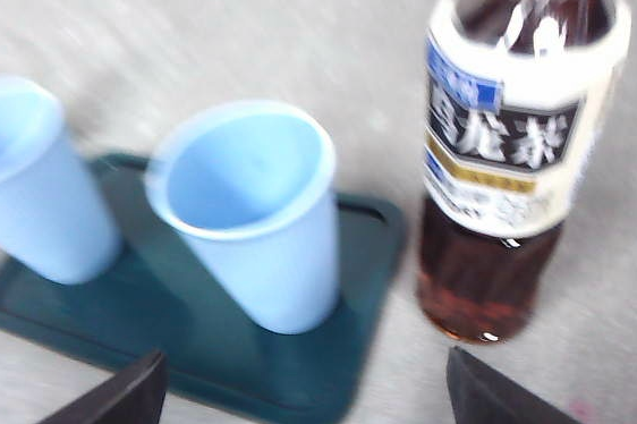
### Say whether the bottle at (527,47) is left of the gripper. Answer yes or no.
no

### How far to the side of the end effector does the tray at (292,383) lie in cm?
0.8 cm to the left

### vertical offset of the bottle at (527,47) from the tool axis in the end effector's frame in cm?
7.1 cm up

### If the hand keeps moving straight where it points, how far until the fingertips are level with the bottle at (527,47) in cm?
5.2 cm

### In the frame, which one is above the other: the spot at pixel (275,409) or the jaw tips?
the jaw tips

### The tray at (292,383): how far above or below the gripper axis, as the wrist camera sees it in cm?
10.1 cm down

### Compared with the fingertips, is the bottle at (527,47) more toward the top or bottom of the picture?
top

